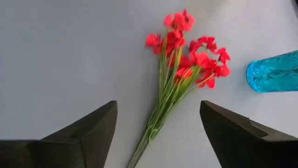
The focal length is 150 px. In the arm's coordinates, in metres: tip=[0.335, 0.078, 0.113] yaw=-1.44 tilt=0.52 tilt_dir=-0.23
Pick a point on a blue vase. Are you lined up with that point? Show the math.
Blue vase: pixel (272, 72)
Going straight down, the gripper lands at: (139, 105)
Error right in the image ≈ 0.215 m
Error up in the image ≈ 0.052 m
Image right, in the arm's axes = (cos(yaw), sin(yaw)) = (cos(-1.44), sin(-1.44)) = (0.130, -0.991)
Image up, in the arm's axes = (-sin(yaw), cos(yaw)) = (0.991, 0.130)
Move = error right · image right + error up · image up = 0.215 · (0.130, -0.991) + 0.052 · (0.991, 0.130) = (0.079, -0.206) m
New position = tip + move = (0.335, 0.078) + (0.079, -0.206) = (0.414, -0.128) m
Length of the move = √(0.079² + (-0.206)²) = 0.221 m
Lined up (within 0.02 m)? 0.221 ≥ 0.02, so no
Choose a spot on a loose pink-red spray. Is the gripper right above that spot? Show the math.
Loose pink-red spray: pixel (203, 59)
Going straight down, the gripper lands at: (139, 105)
Error right in the image ≈ 0.088 m
Error up in the image ≈ 0.065 m
Image right, in the arm's axes = (cos(yaw), sin(yaw)) = (cos(-1.44), sin(-1.44)) = (0.130, -0.991)
Image up, in the arm's axes = (-sin(yaw), cos(yaw)) = (0.991, 0.130)
Move = error right · image right + error up · image up = 0.088 · (0.130, -0.991) + 0.065 · (0.991, 0.130) = (0.076, -0.079) m
New position = tip + move = (0.335, 0.078) + (0.076, -0.079) = (0.411, -0.001) m
Length of the move = √(0.076² + (-0.079)²) = 0.110 m
Lined up (within 0.02 m)? 0.110 ≥ 0.02, so no
